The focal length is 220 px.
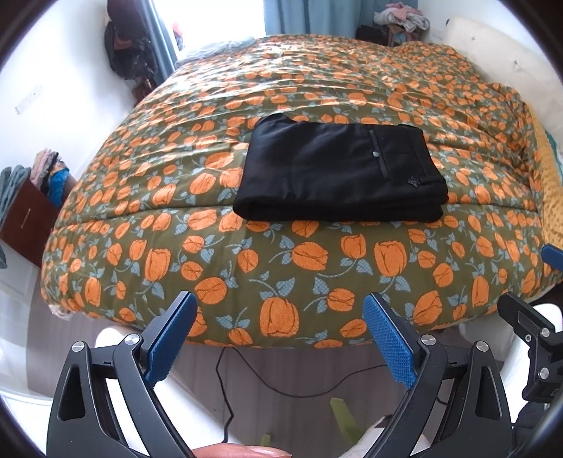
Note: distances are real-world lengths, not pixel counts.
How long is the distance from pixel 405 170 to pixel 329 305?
0.229m

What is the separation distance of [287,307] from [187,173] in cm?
29.4

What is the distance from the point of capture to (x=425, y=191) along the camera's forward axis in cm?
25.7

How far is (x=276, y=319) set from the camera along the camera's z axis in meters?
0.239

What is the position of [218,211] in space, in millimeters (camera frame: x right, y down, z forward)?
(-91, -33, 318)

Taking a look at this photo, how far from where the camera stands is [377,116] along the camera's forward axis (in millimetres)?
445

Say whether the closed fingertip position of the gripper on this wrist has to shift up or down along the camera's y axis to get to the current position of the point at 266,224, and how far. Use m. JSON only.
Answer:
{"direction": "up", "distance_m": 0.047}

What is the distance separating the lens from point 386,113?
0.450 metres

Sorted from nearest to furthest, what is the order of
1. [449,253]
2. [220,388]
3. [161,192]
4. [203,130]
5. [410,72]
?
[449,253] < [161,192] < [203,130] < [220,388] < [410,72]

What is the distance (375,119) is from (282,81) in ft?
1.072

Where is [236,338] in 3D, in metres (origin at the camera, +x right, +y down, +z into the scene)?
(-0.052, 0.130, 0.244)

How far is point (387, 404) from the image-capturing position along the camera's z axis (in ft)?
1.651

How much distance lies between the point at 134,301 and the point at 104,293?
2.96 inches

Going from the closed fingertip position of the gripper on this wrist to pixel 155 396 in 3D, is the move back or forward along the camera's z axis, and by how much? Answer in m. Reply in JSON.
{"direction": "back", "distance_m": 0.087}

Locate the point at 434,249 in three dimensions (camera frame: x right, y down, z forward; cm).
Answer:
(22.2, 2.2, 25.2)

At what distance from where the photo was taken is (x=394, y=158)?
29.4 cm

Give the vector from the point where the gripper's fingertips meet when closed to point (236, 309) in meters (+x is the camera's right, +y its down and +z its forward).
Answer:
(-0.051, 0.057, 0.118)

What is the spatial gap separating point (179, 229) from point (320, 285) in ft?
0.698

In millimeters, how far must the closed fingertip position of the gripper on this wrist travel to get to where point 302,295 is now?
120

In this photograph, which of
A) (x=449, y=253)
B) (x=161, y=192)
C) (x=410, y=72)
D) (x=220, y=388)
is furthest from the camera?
(x=410, y=72)

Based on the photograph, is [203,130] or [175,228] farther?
[203,130]

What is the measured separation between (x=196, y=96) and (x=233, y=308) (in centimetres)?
66.8

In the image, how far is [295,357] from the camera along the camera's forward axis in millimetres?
627

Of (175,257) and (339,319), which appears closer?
(339,319)

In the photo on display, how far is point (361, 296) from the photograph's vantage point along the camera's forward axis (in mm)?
232

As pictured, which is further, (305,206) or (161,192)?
(161,192)

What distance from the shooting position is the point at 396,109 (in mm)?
460
